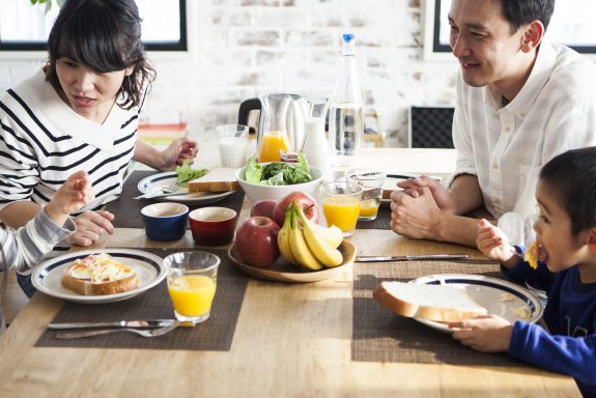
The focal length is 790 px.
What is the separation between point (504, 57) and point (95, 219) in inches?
38.8

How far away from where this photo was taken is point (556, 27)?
387cm

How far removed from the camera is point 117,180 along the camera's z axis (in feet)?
6.81

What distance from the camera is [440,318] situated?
124cm

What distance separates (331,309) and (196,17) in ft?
8.92

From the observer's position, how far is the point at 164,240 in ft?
5.32

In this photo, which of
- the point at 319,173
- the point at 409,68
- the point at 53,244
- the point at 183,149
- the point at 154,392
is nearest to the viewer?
the point at 154,392

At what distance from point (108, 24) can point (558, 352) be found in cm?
120

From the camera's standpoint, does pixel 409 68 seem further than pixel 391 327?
Yes

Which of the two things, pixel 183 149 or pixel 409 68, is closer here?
pixel 183 149

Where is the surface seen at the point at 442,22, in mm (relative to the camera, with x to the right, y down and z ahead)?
(701, -860, 3816)

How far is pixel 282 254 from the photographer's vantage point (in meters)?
1.45

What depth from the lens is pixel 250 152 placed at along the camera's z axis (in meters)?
2.24

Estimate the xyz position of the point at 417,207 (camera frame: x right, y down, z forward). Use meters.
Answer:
(0.25, 0.02, 1.66)

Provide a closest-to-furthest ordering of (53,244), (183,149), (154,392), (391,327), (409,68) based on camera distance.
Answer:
(154,392) → (391,327) → (53,244) → (183,149) → (409,68)

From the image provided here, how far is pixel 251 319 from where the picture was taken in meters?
1.28

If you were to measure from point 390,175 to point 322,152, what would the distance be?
200 mm

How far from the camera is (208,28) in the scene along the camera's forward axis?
379cm

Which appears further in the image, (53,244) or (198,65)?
(198,65)

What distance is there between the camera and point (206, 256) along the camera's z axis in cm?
131

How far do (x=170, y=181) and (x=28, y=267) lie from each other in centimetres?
60

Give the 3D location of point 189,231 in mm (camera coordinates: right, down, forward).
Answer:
(-236, 71, 1703)

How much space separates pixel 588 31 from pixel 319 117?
2.34 metres
